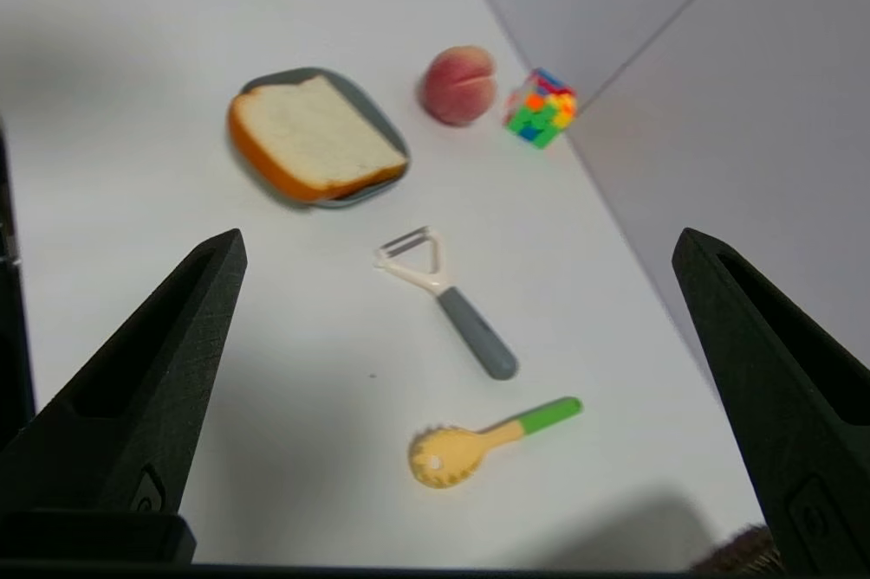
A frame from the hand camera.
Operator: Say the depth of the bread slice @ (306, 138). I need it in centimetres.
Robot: Maybe 43.9 cm.
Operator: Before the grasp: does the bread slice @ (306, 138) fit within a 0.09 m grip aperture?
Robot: No.
